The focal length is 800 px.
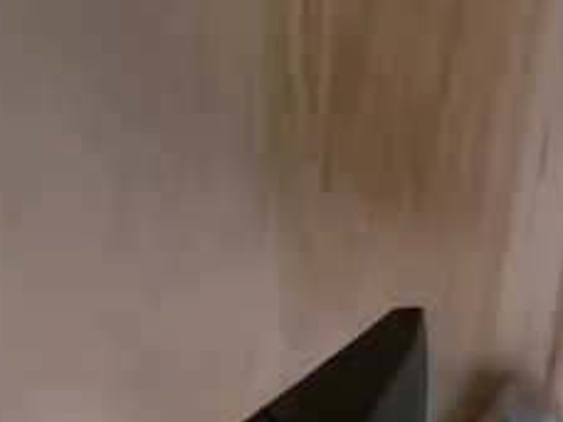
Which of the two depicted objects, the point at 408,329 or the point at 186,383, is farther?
the point at 186,383

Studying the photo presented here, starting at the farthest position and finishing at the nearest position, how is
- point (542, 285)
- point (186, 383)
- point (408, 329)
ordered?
point (186, 383), point (542, 285), point (408, 329)

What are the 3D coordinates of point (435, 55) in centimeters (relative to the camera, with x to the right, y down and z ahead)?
(2.1, -2.1, 10.7)

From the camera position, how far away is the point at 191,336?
0.460 ft

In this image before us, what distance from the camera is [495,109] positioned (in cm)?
11.0

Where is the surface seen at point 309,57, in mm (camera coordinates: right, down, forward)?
(4, -21, 110)

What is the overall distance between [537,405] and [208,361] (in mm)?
58

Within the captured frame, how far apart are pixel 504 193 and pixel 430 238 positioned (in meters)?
0.014

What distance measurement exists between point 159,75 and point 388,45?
0.031 meters

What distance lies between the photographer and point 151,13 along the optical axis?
0.111m

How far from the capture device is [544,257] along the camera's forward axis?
0.122 meters

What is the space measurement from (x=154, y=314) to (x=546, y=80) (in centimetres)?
7.3

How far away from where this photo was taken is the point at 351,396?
0.079 meters

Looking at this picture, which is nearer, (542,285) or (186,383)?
(542,285)

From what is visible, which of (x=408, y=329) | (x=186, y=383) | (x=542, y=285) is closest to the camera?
(x=408, y=329)

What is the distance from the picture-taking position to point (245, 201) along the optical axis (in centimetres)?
12.4

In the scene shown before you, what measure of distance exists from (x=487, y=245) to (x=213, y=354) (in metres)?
0.050

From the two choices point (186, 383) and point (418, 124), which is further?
point (186, 383)

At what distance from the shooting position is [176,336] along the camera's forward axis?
14.1 centimetres

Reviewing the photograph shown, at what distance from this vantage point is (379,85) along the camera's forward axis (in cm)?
11.1

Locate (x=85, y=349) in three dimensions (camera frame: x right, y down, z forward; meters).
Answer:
(-0.031, 0.023, 0.145)

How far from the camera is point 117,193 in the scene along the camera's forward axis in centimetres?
12.7
